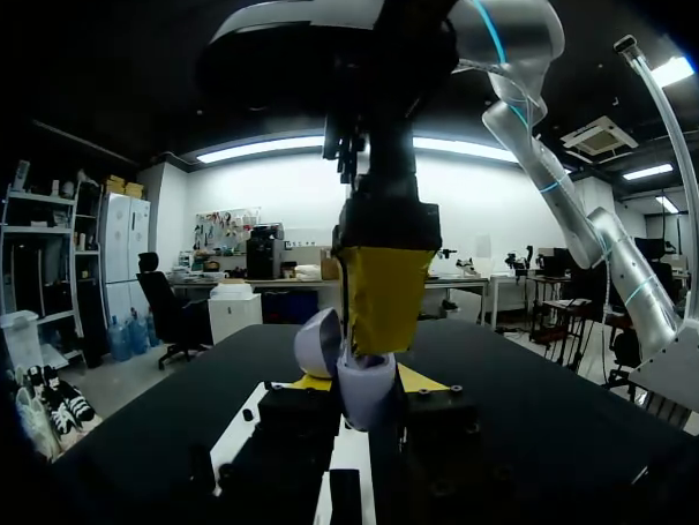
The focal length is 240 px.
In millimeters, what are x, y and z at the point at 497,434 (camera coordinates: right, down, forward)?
(157, 186, 177)

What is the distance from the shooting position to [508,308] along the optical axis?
3.01m

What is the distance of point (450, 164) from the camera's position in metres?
3.15

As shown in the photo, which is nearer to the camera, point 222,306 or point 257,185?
point 222,306

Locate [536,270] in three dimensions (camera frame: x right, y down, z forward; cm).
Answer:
(237.3, 7.4, 243.1)

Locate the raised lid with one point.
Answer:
(320, 343)

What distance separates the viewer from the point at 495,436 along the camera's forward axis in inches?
6.90

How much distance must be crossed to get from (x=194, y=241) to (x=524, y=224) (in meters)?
5.12

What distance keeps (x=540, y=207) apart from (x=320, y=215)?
3518 millimetres

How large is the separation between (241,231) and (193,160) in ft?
5.27

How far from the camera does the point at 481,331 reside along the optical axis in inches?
21.50

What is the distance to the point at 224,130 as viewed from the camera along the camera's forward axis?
9.101ft

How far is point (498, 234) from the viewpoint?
9.991 ft

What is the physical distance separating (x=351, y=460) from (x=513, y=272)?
3.11m

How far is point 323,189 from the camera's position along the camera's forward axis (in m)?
3.18

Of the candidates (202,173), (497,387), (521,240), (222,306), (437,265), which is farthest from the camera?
(202,173)

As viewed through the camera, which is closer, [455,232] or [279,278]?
[279,278]

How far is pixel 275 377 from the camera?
14.06 inches
